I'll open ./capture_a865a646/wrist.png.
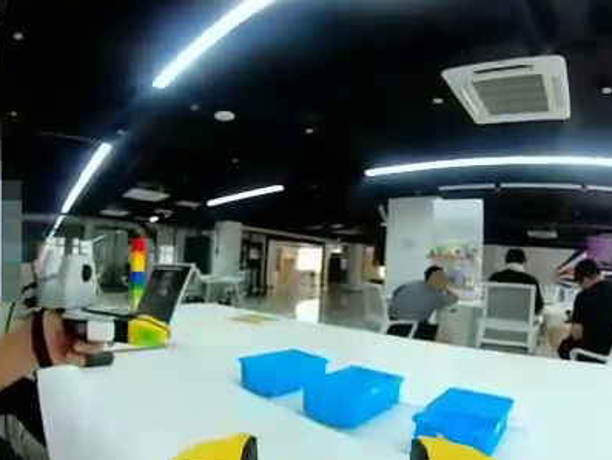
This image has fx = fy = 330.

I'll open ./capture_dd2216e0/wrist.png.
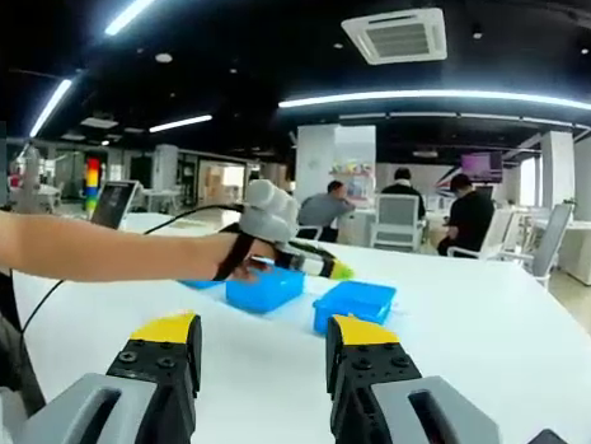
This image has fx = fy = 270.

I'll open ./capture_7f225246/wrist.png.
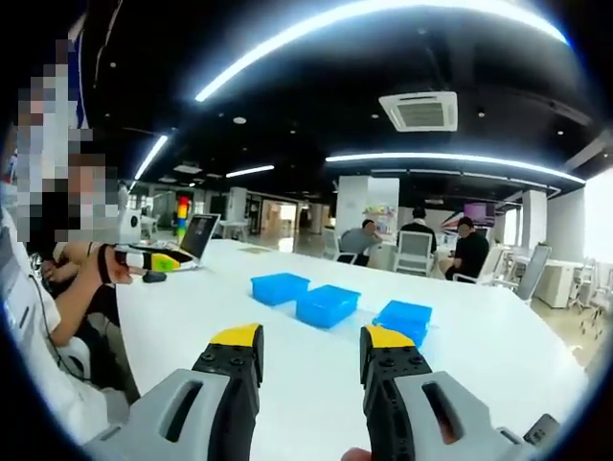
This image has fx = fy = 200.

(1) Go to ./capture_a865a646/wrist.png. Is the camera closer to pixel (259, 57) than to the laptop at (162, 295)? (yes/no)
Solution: no
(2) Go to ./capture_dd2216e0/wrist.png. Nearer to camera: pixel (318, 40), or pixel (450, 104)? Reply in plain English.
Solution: Between pixel (318, 40) and pixel (450, 104), the one closer to the camera is pixel (318, 40).
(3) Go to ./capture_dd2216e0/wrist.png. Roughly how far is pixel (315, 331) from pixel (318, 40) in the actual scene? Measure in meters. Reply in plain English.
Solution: The Euclidean distance from pixel (315, 331) to pixel (318, 40) measures 2.94 m.
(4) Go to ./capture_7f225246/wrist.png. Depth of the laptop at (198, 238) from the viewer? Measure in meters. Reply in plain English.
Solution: Looking through the camera, the laptop at (198, 238) is about 0.90 m away.
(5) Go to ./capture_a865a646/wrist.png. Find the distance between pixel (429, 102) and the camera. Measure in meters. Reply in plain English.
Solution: Pixel (429, 102) appears at a camera distance of 2.79 m.
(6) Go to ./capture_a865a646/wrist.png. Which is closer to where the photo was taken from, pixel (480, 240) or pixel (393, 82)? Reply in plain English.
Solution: Pixel (480, 240) and pixel (393, 82) differ in depth, and the closer of them is pixel (393, 82).
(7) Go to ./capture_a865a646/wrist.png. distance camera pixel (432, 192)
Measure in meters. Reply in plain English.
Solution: The range from the camera to pixel (432, 192) is 4.79 m.
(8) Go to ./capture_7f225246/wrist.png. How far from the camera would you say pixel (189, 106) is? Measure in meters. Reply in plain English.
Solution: The scene depth at pixel (189, 106) is 2.34 m.
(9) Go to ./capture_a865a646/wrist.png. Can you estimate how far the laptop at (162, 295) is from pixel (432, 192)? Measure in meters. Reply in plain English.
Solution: The Euclidean distance from pixel (432, 192) to the laptop at (162, 295) measures 4.57 m.
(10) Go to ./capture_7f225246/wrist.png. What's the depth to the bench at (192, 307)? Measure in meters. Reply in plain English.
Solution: The z-distance from the camera to the bench at (192, 307) is 0.45 m.
